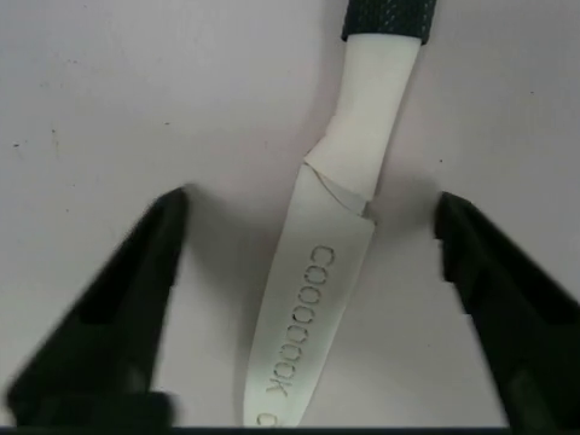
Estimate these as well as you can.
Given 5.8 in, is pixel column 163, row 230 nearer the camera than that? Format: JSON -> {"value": true}
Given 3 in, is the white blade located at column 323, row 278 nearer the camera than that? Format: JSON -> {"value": false}
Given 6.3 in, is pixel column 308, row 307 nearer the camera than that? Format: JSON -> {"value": true}
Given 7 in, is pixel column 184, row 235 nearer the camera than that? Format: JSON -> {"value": true}
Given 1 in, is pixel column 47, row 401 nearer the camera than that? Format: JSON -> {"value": false}
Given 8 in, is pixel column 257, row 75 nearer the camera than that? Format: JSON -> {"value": true}
